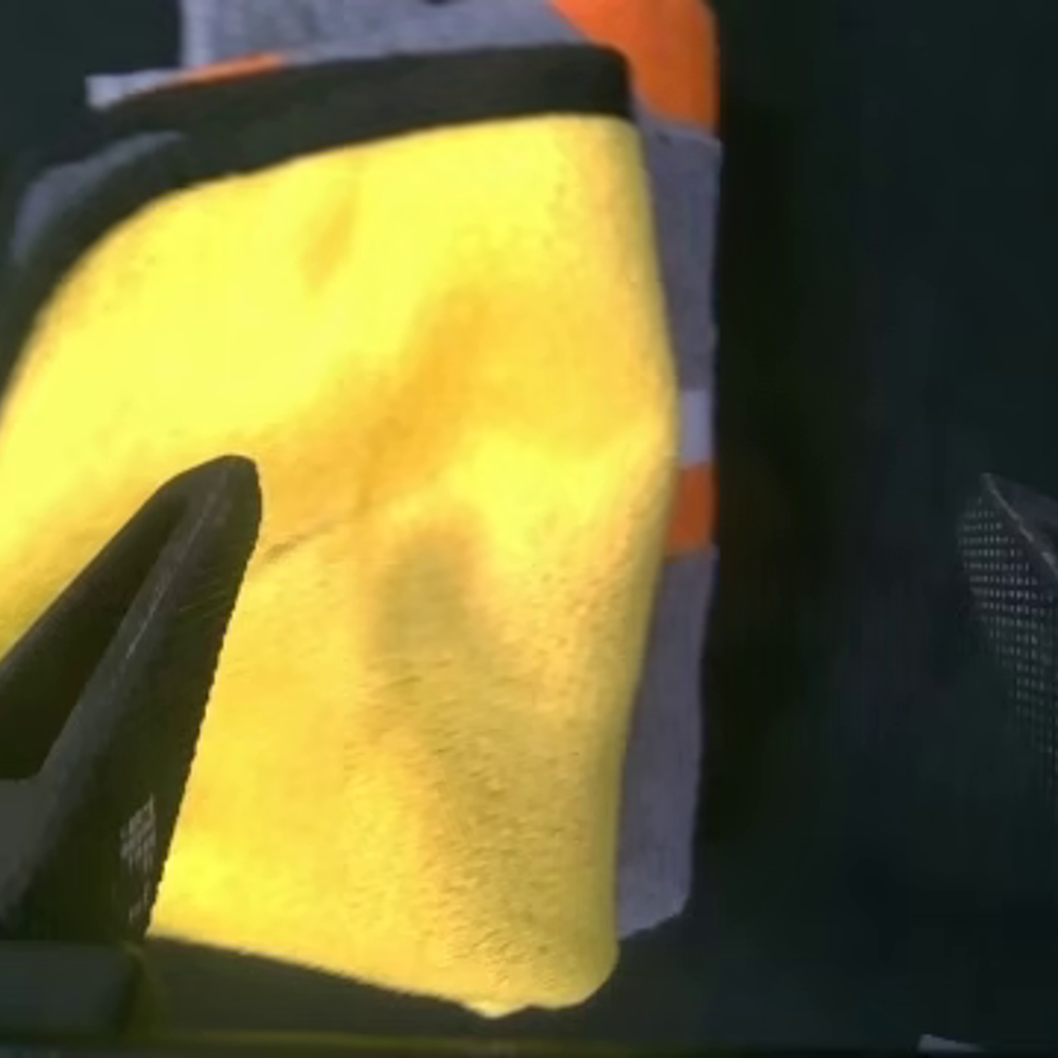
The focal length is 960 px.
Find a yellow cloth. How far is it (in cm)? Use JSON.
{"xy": [365, 318], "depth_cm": 14.8}
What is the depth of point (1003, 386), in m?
0.203
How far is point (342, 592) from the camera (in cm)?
15.6
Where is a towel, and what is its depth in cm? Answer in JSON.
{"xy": [233, 42], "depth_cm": 21.3}
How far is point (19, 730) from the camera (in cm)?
8.2
